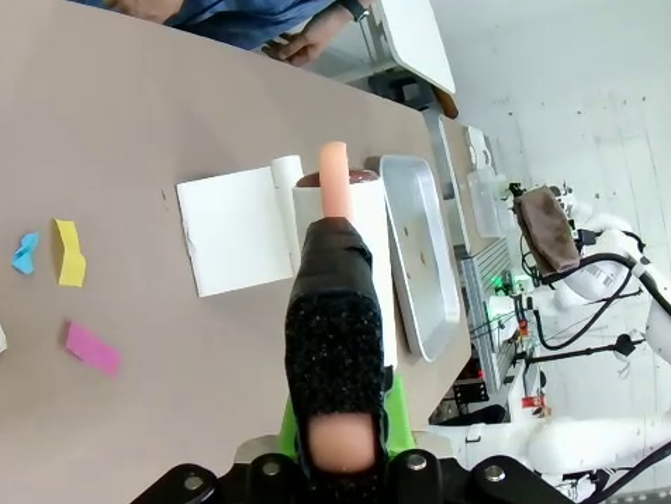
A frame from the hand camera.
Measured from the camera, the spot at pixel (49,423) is 0.9 ft away.
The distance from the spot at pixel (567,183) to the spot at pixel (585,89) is 2.3 ft.
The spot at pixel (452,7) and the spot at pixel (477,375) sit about 8.3 ft from each other.
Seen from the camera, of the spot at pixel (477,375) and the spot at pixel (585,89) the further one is the spot at pixel (585,89).
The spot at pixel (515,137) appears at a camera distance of 11.5 ft.
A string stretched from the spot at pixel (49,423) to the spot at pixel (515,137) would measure 12.0 ft.
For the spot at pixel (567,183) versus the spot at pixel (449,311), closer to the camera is the spot at pixel (449,311).
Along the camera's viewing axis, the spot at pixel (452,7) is 10.8 ft out.
